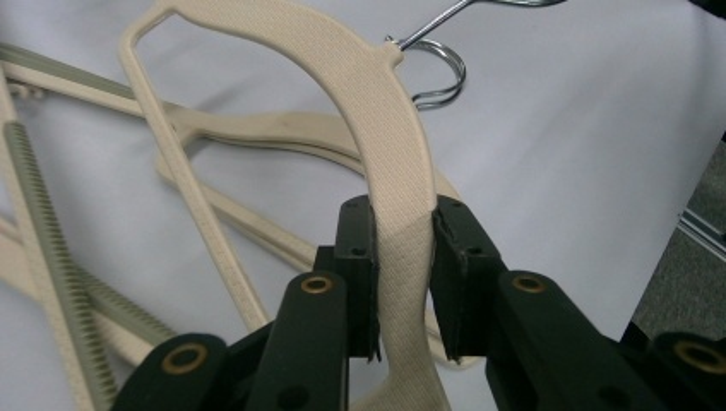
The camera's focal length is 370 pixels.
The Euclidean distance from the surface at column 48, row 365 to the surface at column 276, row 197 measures 95 mm.
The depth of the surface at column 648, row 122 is 219 mm.
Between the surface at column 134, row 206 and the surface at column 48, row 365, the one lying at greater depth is the surface at column 134, row 206.
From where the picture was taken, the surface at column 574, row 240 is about 174 mm away.
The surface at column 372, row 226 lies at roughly 85 mm from the camera.
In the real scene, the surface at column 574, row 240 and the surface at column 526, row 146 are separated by 54 mm, point to point.
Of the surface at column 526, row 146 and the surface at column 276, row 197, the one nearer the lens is the surface at column 276, row 197.
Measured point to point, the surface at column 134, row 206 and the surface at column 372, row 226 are 114 mm apart.
